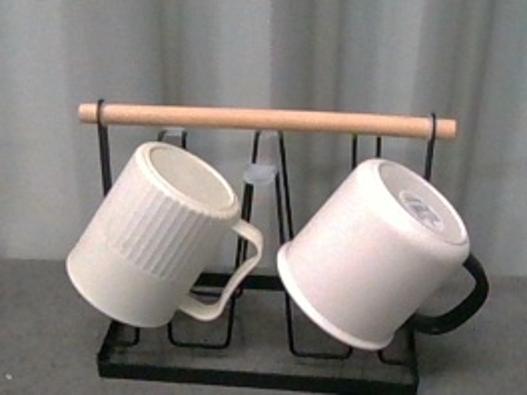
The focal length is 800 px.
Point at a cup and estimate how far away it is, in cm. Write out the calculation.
Pixel: (160, 226)
Opposite edges: (121, 319), (219, 173)
Apparent size = sqrt((219 - 121)**2 + (319 - 173)**2) = 176 px
Real size ~ 11.5 cm
Depth = focal length * real size / apparent size = 800 * 11.5 / 176 = 52.3 cm
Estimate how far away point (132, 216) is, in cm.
48.7
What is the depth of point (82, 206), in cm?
68.2
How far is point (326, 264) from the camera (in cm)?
48.2
